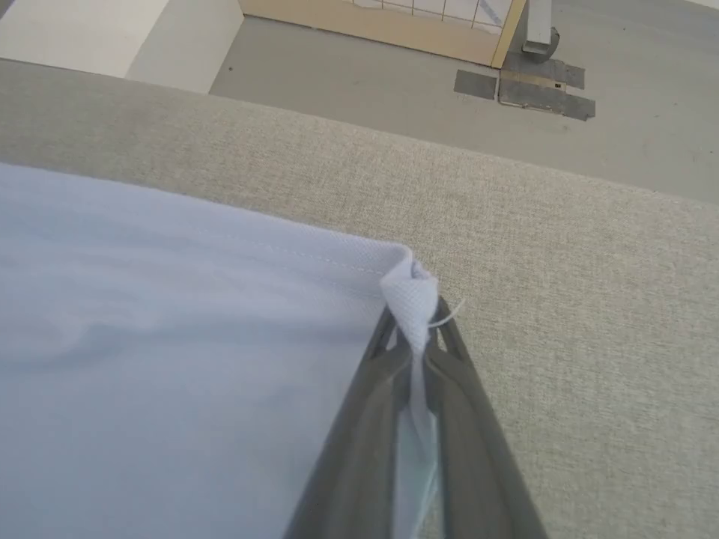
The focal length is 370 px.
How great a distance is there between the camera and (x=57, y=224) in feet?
0.66

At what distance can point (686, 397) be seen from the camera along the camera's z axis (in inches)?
6.30

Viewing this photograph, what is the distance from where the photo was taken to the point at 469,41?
0.58m

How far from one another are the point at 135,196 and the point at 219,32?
1.896 ft

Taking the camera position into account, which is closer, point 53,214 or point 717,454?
point 717,454

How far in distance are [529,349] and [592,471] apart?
0.06m

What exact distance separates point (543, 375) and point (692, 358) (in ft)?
0.27

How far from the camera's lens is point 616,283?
183 mm

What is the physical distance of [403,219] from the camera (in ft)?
0.63

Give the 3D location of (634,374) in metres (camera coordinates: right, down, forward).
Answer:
(0.134, 0.052, 0.165)

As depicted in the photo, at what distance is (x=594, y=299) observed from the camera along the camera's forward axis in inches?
7.07

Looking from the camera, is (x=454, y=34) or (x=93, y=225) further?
(x=454, y=34)

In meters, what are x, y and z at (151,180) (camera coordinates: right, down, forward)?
(-0.113, -0.049, 0.215)

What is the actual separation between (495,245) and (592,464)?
4.39 inches

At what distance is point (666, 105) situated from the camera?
62.7 cm

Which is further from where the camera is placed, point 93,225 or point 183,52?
point 183,52

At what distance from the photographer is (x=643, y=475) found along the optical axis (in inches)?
5.83

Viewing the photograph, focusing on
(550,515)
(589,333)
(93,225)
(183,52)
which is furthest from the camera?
(183,52)

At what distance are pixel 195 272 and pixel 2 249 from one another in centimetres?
10.4

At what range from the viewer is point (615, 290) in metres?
0.18

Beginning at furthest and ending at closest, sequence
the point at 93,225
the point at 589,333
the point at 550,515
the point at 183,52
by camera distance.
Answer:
the point at 183,52 > the point at 93,225 > the point at 589,333 > the point at 550,515

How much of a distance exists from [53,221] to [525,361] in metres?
0.24

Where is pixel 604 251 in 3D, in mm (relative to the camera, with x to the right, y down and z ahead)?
(135, -10, 188)
